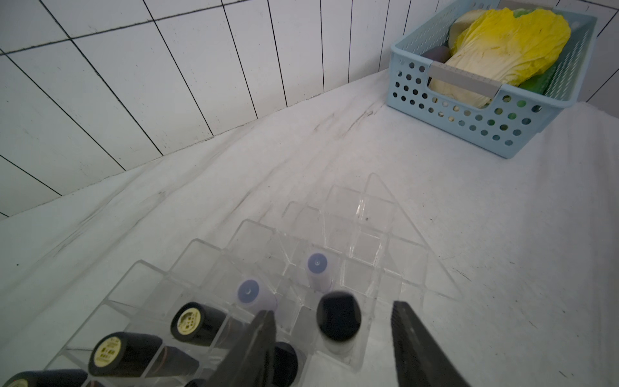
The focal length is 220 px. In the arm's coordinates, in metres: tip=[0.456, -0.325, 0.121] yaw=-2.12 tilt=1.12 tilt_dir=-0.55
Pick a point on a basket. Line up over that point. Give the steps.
Basket: at (499, 126)
Going straight down, the gripper lands at: (322, 342)
Offset right in the picture ≈ 0.214 m
Offset up in the picture ≈ 0.199 m
Picture right, in the arm's axes = (cos(yaw), sin(yaw)) = (cos(-2.12), sin(-2.12)) = (-0.522, -0.853)
Picture up, in the arm's axes = (-sin(yaw), cos(yaw)) = (0.853, -0.522)
Move = offset right * picture right + offset up * picture up = 0.214 * (-0.522, -0.853) + 0.199 * (0.853, -0.522) = (0.058, -0.286) m
Target = tip + move = (0.456, -0.325) + (0.058, -0.286) = (0.514, -0.611) m
Length of the move = sqrt(0.058^2 + (-0.286)^2) = 0.292 m
Already lined up (within 0.02 m)? 0.292 >= 0.02, so no
